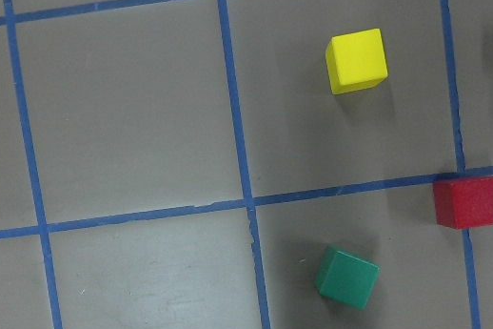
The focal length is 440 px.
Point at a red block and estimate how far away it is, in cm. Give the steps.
Pixel: (467, 203)
Opposite edges: (465, 178), (470, 227)
Apparent size = √((470 - 465)² + (227 - 178)²) = 49 px
Actual size ≈ 5.1 cm
Distance from the camera = focal length × actual size / apparent size = 440 × 5.1 / 49 = 45.8 cm
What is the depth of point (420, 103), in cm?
49.3
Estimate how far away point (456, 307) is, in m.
0.505
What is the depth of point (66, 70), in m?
0.495
